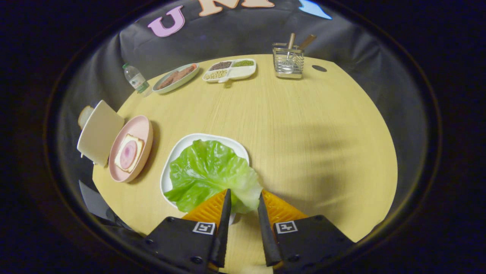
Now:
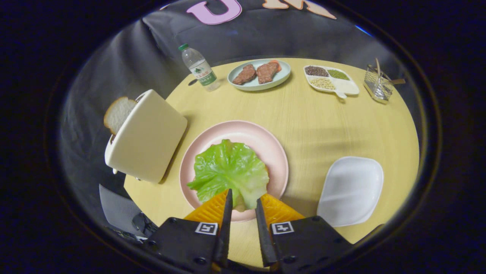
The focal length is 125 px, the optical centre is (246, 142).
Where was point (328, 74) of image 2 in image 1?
[230, 66]
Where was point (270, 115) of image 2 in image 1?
[164, 110]
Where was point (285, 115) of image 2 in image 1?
[172, 108]
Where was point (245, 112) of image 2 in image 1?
[153, 110]
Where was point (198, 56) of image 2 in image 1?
[135, 71]
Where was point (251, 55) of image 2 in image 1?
[189, 60]
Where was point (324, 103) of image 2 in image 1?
[208, 92]
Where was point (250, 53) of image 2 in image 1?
[188, 59]
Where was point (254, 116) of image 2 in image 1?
[155, 112]
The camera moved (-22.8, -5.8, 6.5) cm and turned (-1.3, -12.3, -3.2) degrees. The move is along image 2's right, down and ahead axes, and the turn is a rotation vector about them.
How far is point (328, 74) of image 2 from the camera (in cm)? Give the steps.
Match in image 1: (230, 66)
Lens distortion: too large to triangulate
Depth ≈ 27.6 cm
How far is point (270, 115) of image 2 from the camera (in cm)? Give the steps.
Match in image 1: (164, 110)
Lens distortion: too large to triangulate
Depth ≈ 28.2 cm
